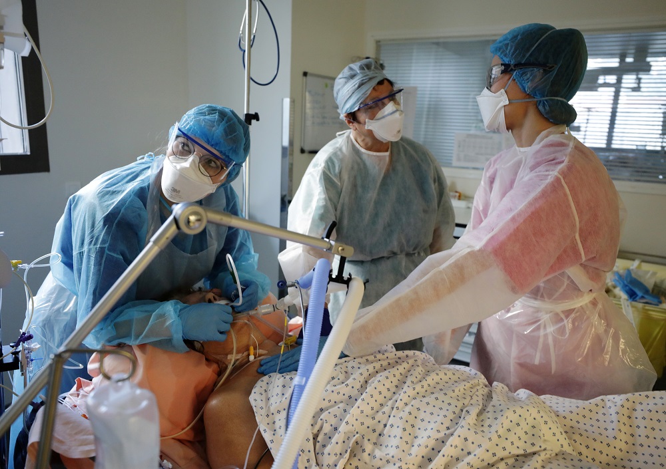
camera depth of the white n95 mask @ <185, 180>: 5ft
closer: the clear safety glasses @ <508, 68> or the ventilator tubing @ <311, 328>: the ventilator tubing
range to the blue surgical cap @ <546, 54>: 5ft
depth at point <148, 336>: 5ft
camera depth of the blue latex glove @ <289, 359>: 5ft
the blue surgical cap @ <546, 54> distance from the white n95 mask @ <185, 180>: 3ft
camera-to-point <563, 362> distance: 5ft
